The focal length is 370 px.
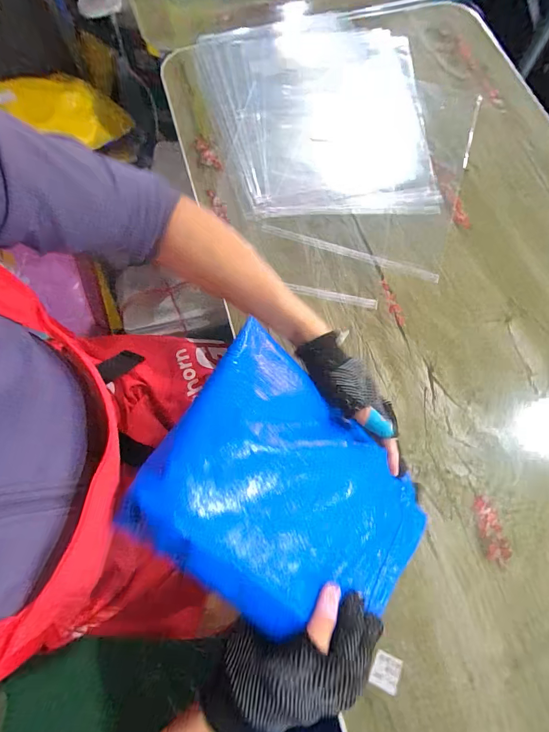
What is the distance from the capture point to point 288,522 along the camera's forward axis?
0.307 metres

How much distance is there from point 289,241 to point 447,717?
563mm

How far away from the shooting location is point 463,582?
0.397 metres

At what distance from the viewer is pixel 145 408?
49.1 cm

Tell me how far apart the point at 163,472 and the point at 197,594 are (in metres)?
0.236

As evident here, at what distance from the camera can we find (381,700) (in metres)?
0.363

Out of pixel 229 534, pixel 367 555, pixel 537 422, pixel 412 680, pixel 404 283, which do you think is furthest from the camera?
pixel 404 283

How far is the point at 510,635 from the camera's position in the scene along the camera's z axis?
14.92 inches

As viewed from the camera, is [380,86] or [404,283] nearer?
[404,283]

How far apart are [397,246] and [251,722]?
54.5cm

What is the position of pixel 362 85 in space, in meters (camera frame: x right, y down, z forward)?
(0.149, -0.477, 0.636)

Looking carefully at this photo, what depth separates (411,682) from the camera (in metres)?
0.367

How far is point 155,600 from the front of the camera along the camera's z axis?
42.9 centimetres

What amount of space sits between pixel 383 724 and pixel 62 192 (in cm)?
53.5

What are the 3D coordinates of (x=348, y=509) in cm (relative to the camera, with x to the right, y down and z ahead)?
(6.6, 12.8, 33.4)

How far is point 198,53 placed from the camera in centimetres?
63.2

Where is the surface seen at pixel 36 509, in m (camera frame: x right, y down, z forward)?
(-0.147, 0.089, 0.232)

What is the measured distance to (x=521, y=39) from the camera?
1.054 meters

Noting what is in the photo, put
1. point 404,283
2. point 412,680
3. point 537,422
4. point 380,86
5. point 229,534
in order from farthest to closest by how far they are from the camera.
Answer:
1. point 380,86
2. point 404,283
3. point 537,422
4. point 412,680
5. point 229,534

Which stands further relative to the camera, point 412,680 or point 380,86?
point 380,86

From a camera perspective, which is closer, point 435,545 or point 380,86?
point 435,545

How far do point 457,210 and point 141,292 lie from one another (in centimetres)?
72.7
